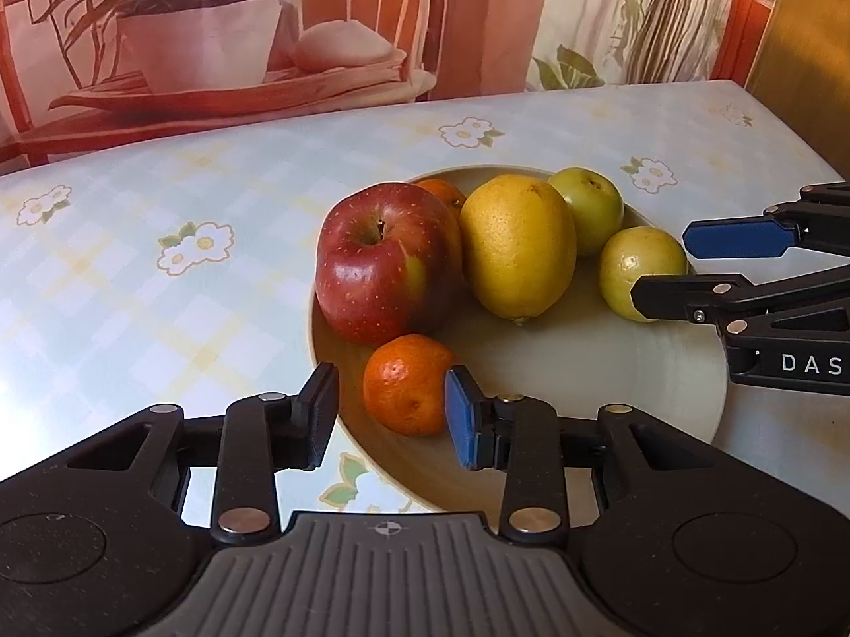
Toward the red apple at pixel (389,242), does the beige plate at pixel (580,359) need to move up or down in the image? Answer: up
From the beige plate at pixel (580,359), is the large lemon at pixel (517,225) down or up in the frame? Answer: up
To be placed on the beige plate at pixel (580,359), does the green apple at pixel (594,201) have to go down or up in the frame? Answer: down
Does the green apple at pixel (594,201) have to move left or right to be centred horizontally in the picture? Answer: left
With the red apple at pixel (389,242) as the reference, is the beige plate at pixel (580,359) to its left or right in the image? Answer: right
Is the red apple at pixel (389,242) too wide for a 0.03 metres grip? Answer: yes
